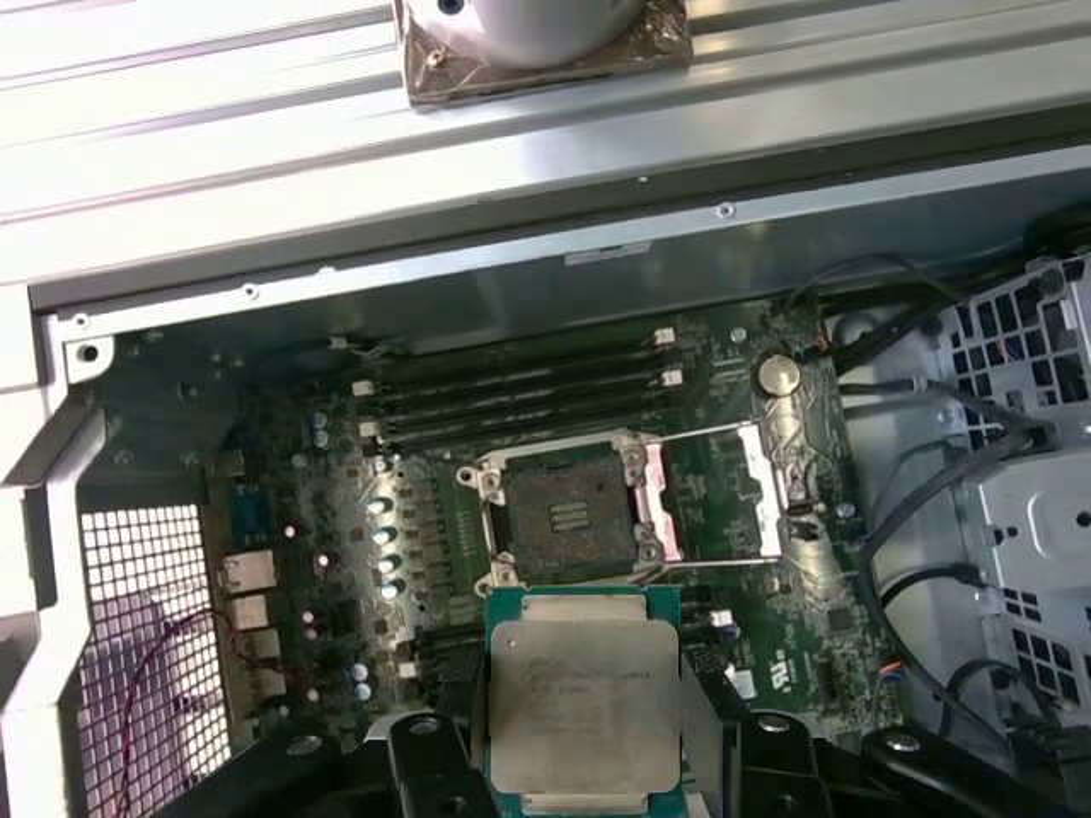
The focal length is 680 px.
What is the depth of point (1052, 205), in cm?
25.8
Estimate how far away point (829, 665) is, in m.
0.325
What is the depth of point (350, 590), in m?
0.332
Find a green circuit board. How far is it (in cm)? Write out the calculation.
Pixel: (358, 455)
Endpoints: (270, 601), (860, 515)
Size in pixels = sqrt((860 - 270)^2 + (601 - 515)^2) = 596 px
Actual size ≈ 28.7 cm
Depth = focal length * actual size / size in pixels = 680 * 28.7 / 596 = 32.7 cm
